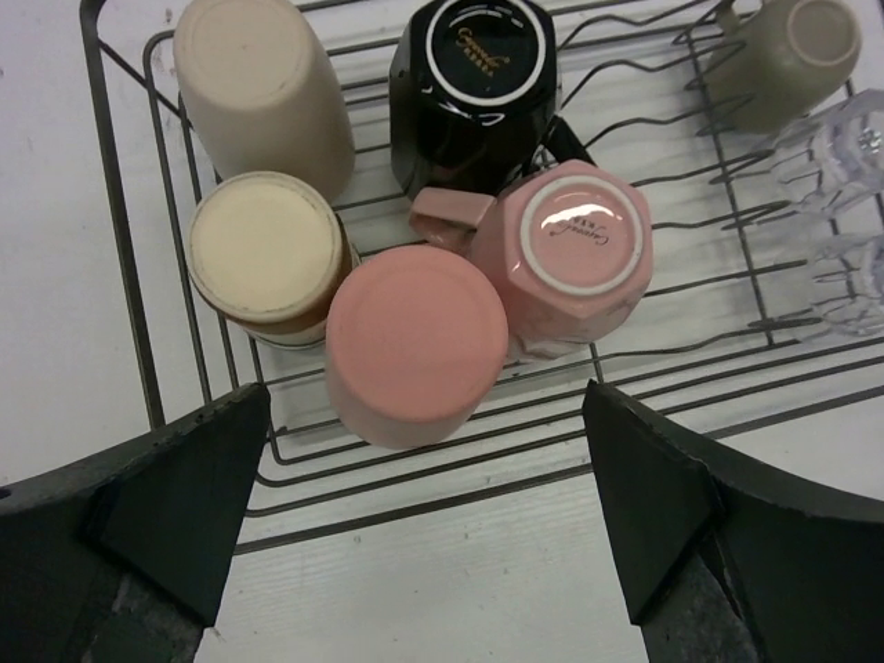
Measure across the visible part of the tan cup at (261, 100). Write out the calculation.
Actual span: about 6.3 cm
Edges: (189, 120), (336, 80)
Span in pixels = sqrt((336 - 189)^2 + (120 - 80)^2) = 152 px
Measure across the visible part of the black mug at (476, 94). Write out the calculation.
Actual span: about 7.5 cm
Edges: (391, 118), (559, 71)
Span in pixels = sqrt((559 - 391)^2 + (118 - 71)^2) = 174 px
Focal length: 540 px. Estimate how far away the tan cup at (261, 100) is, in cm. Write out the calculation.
Distance from the camera = focal length * actual span / span in pixels = 540 * 6.3 / 152 = 22.4 cm
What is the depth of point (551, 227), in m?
0.207
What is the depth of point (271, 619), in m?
0.317
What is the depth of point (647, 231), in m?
0.208
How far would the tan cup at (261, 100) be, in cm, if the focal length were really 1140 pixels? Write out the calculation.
Distance from the camera = focal length * actual span / span in pixels = 1140 * 6.3 / 152 = 47.2 cm
